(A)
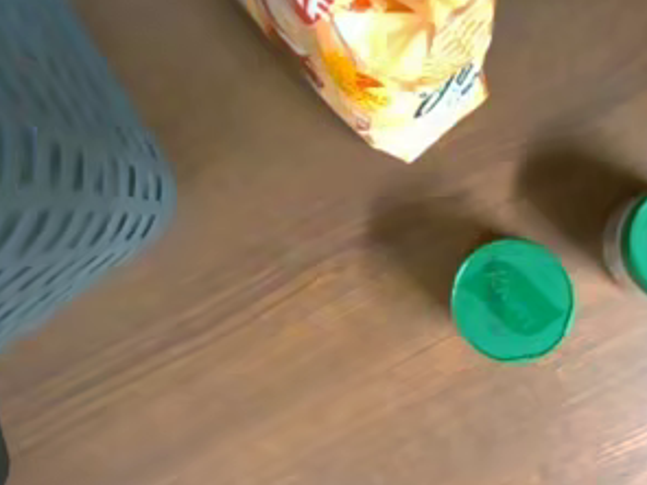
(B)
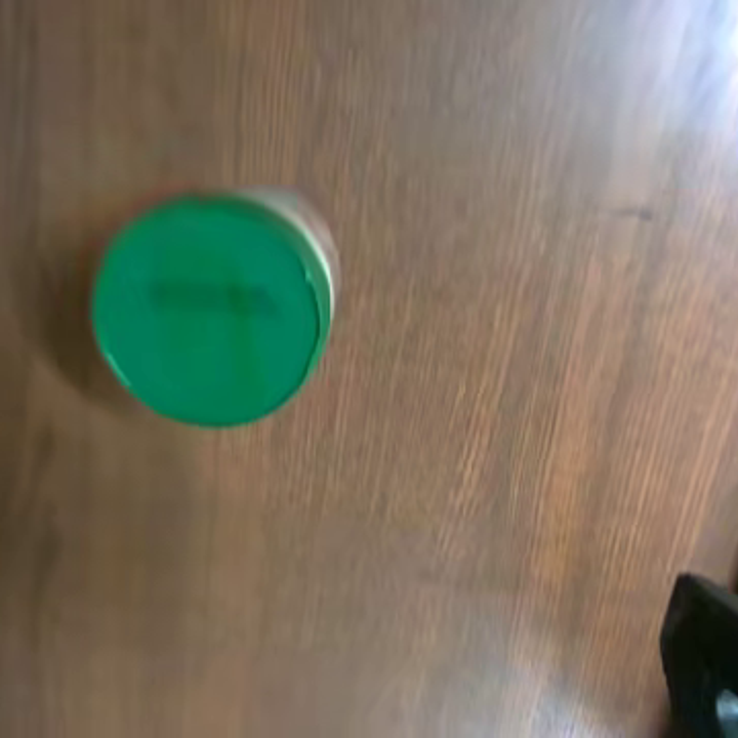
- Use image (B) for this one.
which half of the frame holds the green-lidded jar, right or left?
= left
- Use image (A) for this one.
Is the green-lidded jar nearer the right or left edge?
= right
